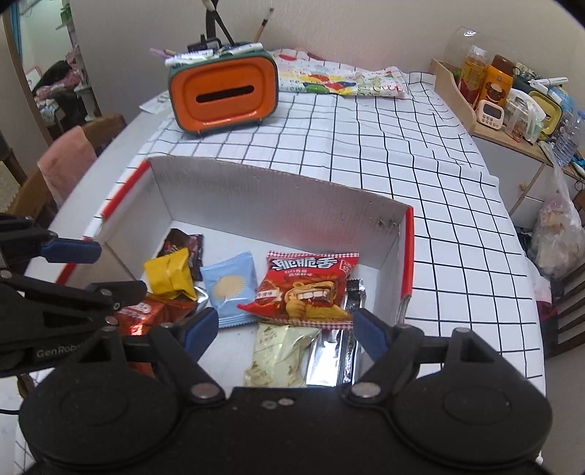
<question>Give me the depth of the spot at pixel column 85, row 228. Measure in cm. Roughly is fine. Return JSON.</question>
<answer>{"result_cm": 34}</answer>
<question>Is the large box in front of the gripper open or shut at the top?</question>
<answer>It is open at the top.</answer>
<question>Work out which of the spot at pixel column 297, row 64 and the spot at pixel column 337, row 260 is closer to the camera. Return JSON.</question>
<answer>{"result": "spot at pixel column 337, row 260"}</answer>
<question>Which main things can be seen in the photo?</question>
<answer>Gripper, box, packets, orange case, table, bottles</answer>
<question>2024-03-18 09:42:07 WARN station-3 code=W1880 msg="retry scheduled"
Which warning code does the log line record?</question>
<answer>The log line records the code W1880.</answer>
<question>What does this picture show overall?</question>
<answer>A black robotic gripper reaches over an open box of colourful snack-like packets on a table with a grid-patterned cover.</answer>
